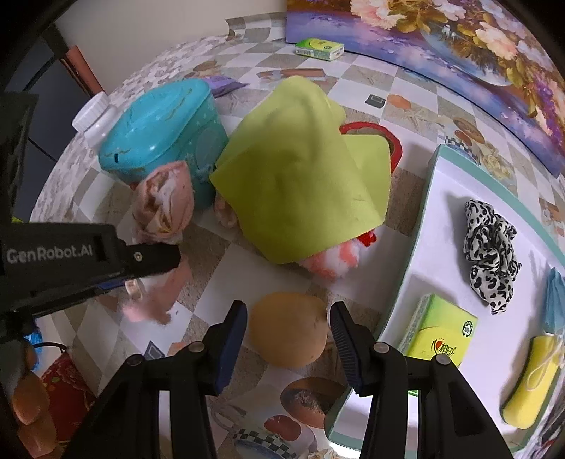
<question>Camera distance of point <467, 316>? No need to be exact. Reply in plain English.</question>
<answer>10 cm from the camera.</answer>
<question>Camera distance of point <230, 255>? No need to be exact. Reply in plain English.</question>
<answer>16 cm from the camera.</answer>
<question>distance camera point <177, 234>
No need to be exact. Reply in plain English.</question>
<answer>Maybe 12 cm.</answer>
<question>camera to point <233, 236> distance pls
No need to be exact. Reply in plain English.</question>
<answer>16 cm, roughly.</answer>
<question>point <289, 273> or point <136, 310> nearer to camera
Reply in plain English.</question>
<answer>Point <136, 310> sits closer.</answer>
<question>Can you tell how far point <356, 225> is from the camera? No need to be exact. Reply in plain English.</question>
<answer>Looks like 12 cm.</answer>
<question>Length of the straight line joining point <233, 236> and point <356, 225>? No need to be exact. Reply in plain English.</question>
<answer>~9 cm</answer>
